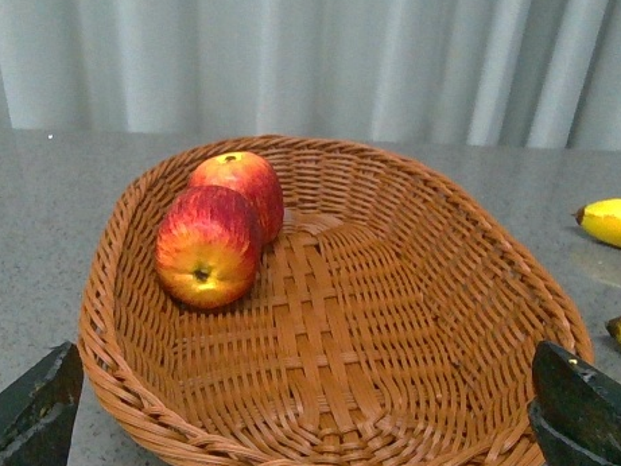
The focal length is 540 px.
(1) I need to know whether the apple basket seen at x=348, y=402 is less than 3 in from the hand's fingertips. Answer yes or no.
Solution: No.
